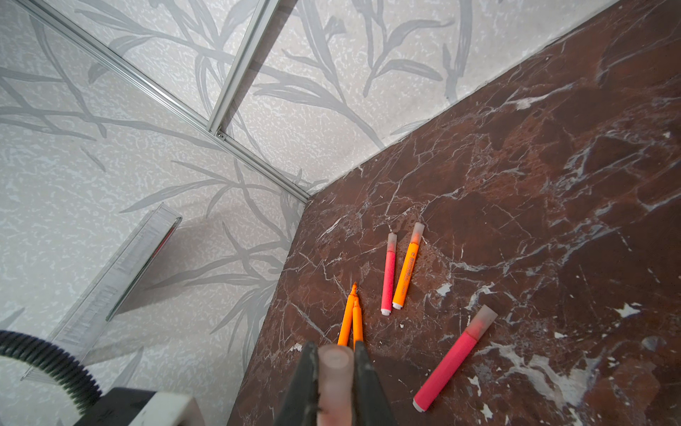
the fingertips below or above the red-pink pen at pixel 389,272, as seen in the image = below
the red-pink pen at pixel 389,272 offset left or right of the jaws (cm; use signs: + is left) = -10
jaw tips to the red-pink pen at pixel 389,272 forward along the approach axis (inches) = 10
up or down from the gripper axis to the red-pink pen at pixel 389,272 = down
